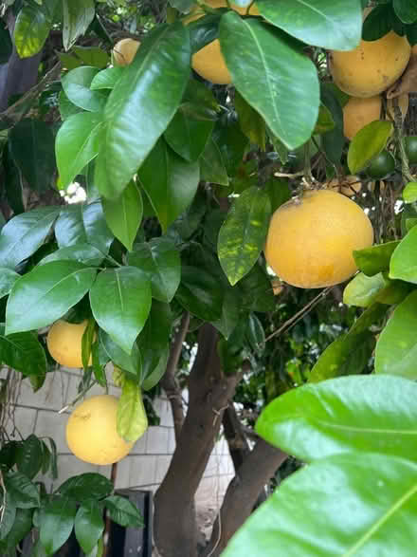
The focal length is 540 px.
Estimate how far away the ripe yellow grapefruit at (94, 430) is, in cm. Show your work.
Opposite edges: (101, 394), (101, 466)
Physical size: about 11.3 cm
Apparent size = 466 - 394 = 72 px
Depth = focal length * physical size / apparent size = 540 * 11.3 / 72 = 84.8 cm
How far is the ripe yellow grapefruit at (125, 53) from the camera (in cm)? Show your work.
Opposite edges: (112, 49), (137, 49)
Physical size: about 4.1 cm
Apparent size = 137 - 112 = 25 px
Depth = focal length * physical size / apparent size = 540 * 4.1 / 25 = 88.6 cm
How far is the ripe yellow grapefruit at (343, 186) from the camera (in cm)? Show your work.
Opposite edges: (329, 181), (358, 193)
Physical size: about 5.2 cm
Apparent size = sqrt((358 - 329)^2 + (193 - 181)^2) = 31 px
Depth = focal length * physical size / apparent size = 540 * 5.2 / 31 = 90.6 cm
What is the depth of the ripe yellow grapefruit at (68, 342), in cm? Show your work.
Opposite edges: (66, 321), (66, 367)
Physical size: about 6.5 cm
Apparent size = 367 - 321 = 46 px
Depth = focal length * physical size / apparent size = 540 * 6.5 / 46 = 76.3 cm
